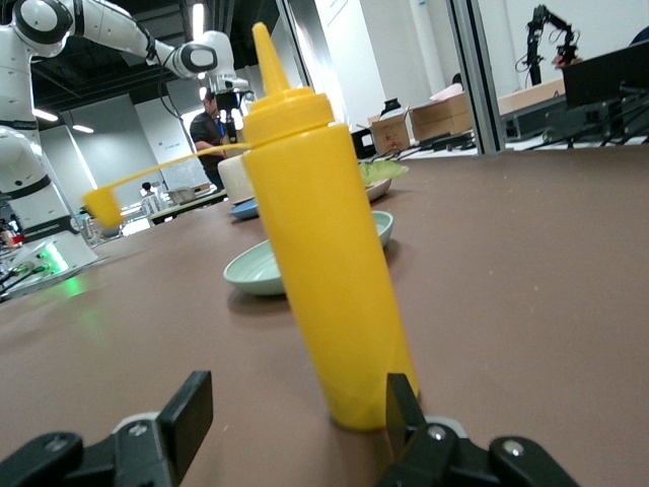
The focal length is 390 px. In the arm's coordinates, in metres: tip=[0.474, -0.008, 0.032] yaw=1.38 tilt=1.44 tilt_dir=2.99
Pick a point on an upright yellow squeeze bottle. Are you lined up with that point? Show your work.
Upright yellow squeeze bottle: pixel (325, 274)
Spot straight below the gripper: (329, 457)
Offset right in the image ≈ 0.024 m
Offset up in the image ≈ 0.008 m
Image right, in the arm's axes = (cos(yaw), sin(yaw)) = (cos(1.38), sin(1.38)) = (0.190, 0.982)
Image up, in the arm's axes = (-sin(yaw), cos(yaw)) = (-0.982, 0.190)
Move = offset right × image right + offset up × image up = 0.024 × (0.190, 0.982) + 0.008 × (-0.982, 0.190) = (-0.003, 0.025) m
New position = tip + move = (0.474, -0.008) + (-0.003, 0.025) = (0.471, 0.017) m
Length of the move = √((-0.003)² + 0.025²) = 0.025 m
Lined up (within 0.02 m)? 0.025 ≥ 0.02, so no
